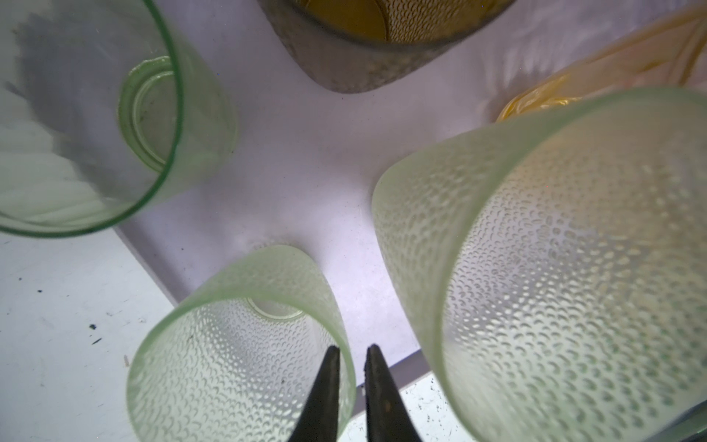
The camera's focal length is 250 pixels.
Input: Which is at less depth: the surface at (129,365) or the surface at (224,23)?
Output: the surface at (224,23)
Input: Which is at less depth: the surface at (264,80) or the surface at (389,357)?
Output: the surface at (264,80)
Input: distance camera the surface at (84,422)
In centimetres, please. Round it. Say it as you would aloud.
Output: sixteen centimetres
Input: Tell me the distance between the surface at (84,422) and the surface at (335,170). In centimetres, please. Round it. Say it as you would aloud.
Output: twenty-three centimetres
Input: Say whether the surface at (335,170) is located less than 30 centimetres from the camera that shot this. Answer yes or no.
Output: yes
